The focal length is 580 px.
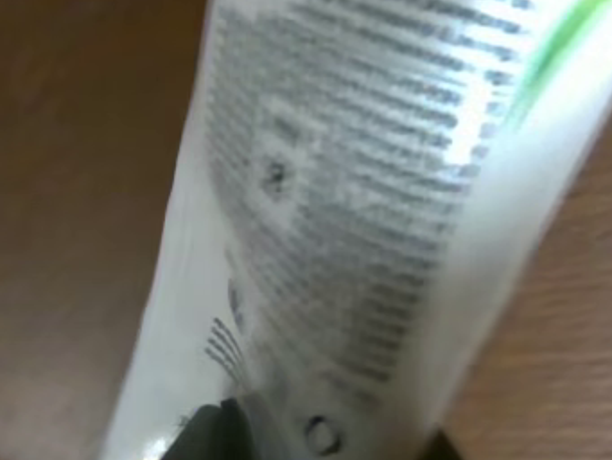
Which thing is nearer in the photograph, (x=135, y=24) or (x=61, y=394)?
(x=135, y=24)

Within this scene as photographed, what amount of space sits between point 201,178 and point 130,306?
37mm

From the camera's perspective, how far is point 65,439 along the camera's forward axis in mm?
143

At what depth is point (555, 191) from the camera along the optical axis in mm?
94

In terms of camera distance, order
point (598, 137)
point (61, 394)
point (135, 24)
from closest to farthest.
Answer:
1. point (598, 137)
2. point (135, 24)
3. point (61, 394)

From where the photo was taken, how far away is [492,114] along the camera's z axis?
8.9 cm

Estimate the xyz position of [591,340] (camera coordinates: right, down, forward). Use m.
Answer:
(0.048, 0.019, 0.098)

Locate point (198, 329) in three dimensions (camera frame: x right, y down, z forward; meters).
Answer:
(-0.022, 0.020, 0.118)

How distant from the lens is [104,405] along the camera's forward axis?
0.447ft

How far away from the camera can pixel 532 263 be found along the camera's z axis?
0.098 meters

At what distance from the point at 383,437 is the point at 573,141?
54 millimetres

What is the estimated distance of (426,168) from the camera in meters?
0.093

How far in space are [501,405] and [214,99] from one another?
0.249ft

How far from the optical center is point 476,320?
0.334 feet

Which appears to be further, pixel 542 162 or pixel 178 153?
pixel 178 153

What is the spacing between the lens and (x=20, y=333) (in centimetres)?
14.1

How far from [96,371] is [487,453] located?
0.087 metres

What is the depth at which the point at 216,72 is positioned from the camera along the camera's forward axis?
104mm

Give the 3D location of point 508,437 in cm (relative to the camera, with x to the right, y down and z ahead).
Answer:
(3.7, 3.8, 10.6)

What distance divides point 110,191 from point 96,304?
1.05 inches

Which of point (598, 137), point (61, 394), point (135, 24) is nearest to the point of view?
point (598, 137)

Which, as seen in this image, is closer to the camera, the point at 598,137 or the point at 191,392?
the point at 598,137
